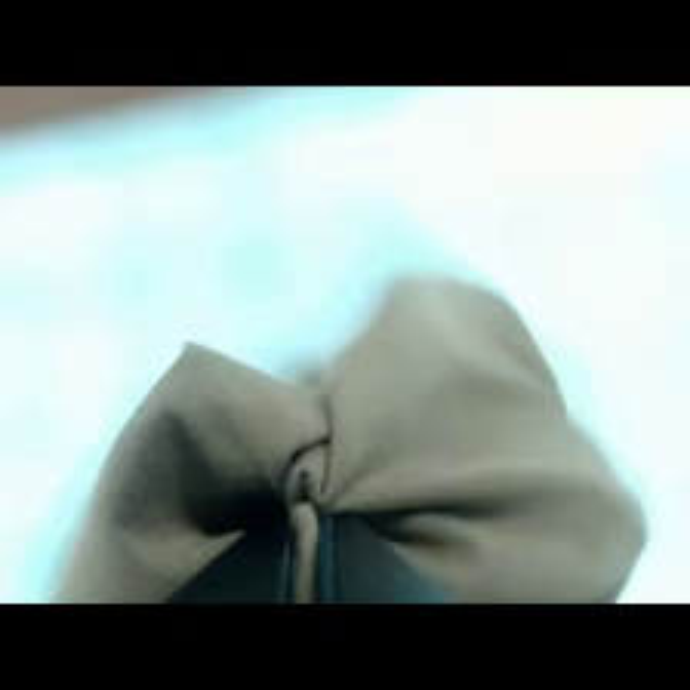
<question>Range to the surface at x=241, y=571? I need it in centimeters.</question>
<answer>That's 14.3 cm.</answer>
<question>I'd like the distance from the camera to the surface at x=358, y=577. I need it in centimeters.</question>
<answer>Its depth is about 14.4 cm.</answer>
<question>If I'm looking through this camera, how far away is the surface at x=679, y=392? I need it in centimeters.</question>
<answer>38.9 cm, roughly.</answer>
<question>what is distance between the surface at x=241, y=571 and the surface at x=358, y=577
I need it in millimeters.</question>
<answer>Straight line: 24 mm.</answer>
